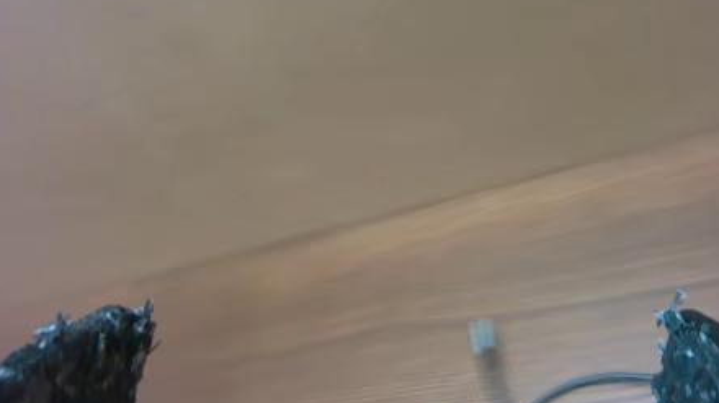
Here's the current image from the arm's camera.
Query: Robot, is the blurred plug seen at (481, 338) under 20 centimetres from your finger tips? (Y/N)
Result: N
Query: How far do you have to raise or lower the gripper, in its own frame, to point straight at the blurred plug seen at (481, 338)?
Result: down by 30.2 centimetres
